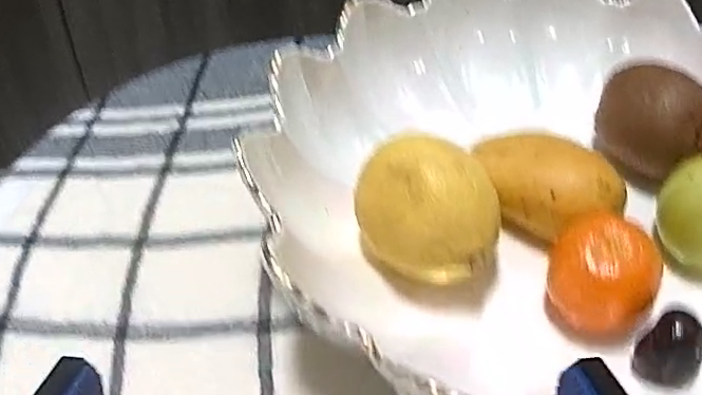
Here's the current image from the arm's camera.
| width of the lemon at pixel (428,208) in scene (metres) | 0.058 |
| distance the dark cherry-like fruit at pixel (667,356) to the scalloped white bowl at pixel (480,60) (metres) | 0.195 |
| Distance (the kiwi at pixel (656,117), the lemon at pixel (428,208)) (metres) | 0.130 |
